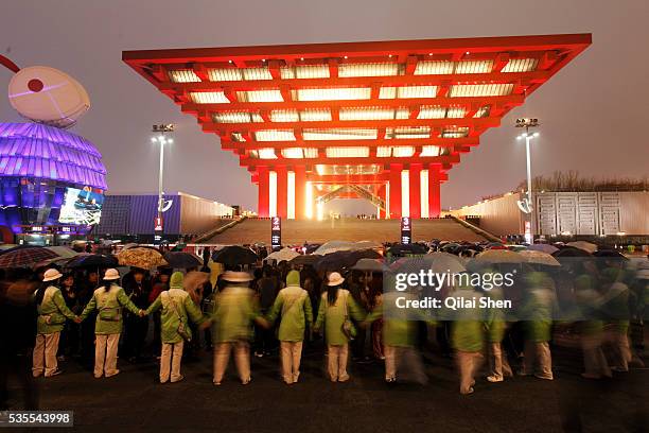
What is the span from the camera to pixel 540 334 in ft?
20.5

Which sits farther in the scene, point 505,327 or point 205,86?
point 205,86

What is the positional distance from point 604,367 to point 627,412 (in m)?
0.83

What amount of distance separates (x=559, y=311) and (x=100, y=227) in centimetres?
4991

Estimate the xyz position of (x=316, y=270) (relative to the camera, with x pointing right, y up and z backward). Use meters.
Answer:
(-0.18, -1.24, -9.37)

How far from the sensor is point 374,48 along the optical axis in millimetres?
32094

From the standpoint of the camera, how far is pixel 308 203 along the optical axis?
170ft

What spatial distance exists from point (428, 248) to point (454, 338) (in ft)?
49.2

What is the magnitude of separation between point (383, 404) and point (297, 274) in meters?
2.26

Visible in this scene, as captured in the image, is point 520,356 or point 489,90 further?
point 489,90

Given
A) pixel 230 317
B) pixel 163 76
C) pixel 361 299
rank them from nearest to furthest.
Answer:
pixel 230 317, pixel 361 299, pixel 163 76

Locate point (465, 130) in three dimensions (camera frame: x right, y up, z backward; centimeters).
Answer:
(1500, 923, -4331)

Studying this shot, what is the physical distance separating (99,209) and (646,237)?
55242 mm

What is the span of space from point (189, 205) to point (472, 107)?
3020 centimetres

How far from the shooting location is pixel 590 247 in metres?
11.8

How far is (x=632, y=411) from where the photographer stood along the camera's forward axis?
5133 mm

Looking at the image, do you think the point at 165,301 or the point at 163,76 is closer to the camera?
the point at 165,301

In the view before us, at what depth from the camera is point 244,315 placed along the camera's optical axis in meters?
6.11

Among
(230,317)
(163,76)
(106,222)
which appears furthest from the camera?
(106,222)

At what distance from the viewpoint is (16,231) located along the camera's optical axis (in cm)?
4925

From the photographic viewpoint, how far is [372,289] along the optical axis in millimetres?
7066

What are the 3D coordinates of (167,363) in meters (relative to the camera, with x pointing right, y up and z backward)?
(-2.44, -2.28, -6.29)

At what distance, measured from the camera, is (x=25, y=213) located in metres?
50.1
